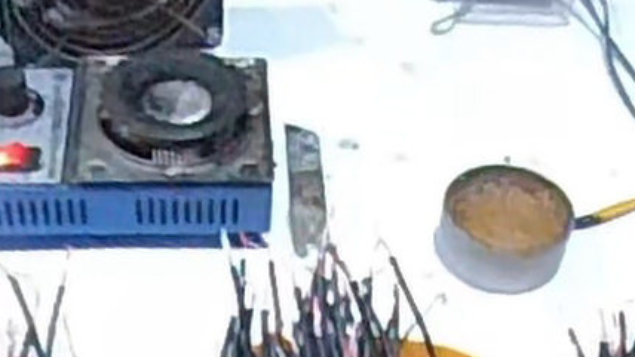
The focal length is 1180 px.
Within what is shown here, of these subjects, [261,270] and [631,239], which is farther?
[631,239]

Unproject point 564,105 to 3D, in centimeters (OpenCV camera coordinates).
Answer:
(13.9, -4.1, 66.5)

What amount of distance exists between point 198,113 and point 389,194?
4.39 inches

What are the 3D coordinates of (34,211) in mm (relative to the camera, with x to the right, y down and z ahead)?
(-129, 15, 546)

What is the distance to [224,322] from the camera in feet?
1.610

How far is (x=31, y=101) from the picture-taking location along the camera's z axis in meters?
0.583

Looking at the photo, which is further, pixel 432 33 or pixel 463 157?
pixel 432 33

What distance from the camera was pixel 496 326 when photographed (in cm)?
50.0

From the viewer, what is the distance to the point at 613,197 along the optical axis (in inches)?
24.10

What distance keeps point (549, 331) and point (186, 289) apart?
0.507 feet

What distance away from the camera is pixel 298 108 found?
2.136 feet

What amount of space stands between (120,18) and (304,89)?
10.7 centimetres

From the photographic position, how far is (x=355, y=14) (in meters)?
0.723

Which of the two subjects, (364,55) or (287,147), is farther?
(364,55)

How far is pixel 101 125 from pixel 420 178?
16.8 centimetres

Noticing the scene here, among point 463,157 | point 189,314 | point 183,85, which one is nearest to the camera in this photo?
point 189,314

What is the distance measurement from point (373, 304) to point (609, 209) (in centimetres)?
16.9

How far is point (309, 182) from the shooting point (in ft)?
2.014

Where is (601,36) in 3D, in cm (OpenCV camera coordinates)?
(17.1, -8.6, 71.1)

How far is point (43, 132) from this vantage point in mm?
566

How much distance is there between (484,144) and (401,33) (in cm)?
10.7

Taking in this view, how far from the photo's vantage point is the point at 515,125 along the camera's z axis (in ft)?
2.142

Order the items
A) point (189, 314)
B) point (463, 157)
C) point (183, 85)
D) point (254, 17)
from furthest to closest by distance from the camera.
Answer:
point (254, 17)
point (463, 157)
point (183, 85)
point (189, 314)
